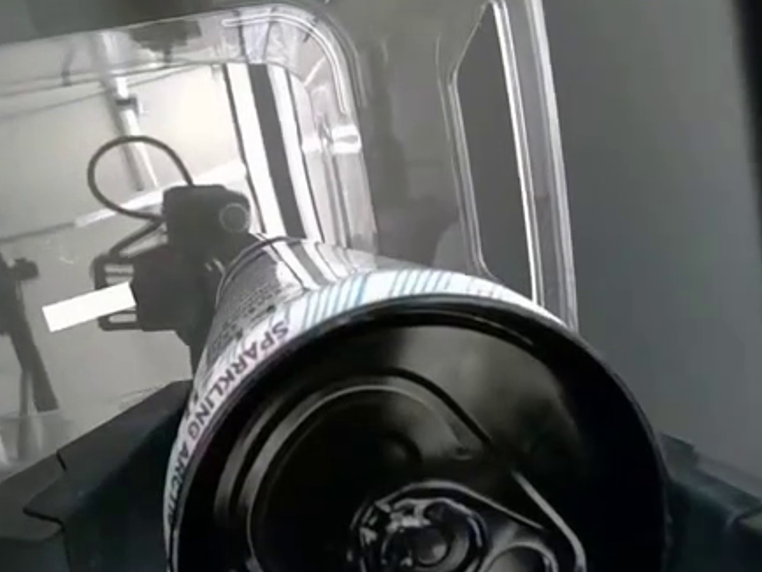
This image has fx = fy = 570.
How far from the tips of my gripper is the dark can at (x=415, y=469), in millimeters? 44 mm
